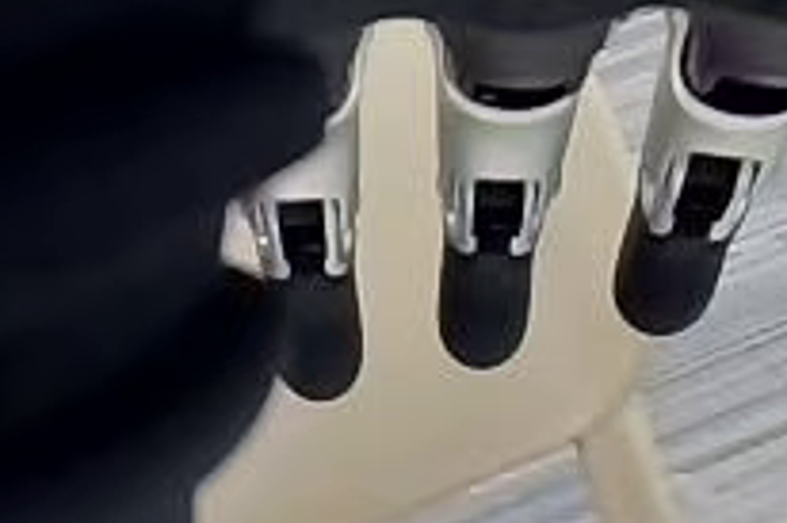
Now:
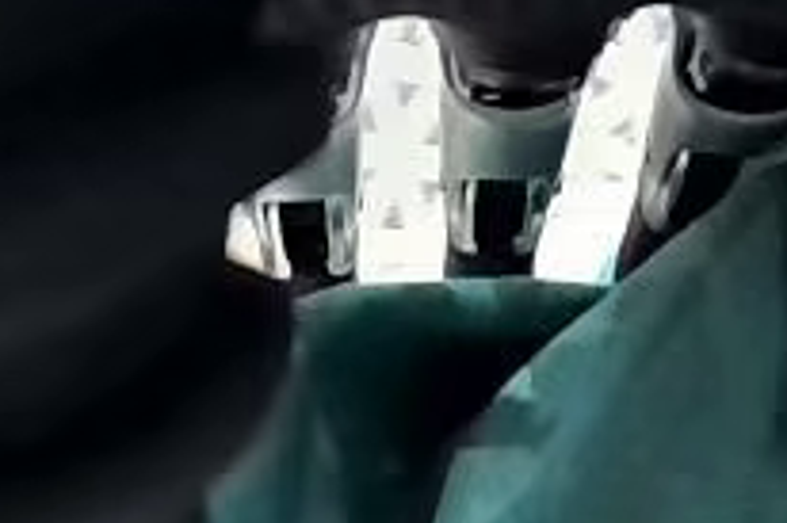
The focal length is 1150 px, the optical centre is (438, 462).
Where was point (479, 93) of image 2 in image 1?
on the gripper
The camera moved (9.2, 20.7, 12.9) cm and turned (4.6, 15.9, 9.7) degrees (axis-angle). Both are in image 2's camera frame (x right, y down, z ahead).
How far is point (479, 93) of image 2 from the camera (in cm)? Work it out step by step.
In image 1: it moves with the camera, so can't triangulate
Estimated depth ≈ 11.2 cm
